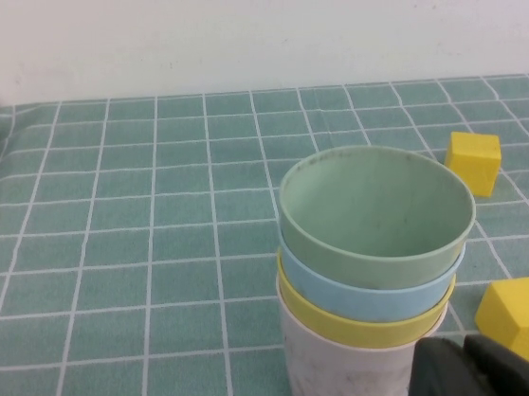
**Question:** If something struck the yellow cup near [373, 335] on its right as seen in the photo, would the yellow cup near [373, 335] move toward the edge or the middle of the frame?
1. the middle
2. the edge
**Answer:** 1.

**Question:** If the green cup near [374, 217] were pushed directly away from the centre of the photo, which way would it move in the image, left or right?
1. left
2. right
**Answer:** 2.

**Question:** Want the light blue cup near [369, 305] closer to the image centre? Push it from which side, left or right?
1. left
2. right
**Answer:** 2.

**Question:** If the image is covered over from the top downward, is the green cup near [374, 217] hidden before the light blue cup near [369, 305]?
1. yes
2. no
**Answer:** 1.

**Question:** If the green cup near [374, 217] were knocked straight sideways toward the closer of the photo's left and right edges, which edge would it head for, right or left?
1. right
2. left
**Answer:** 1.

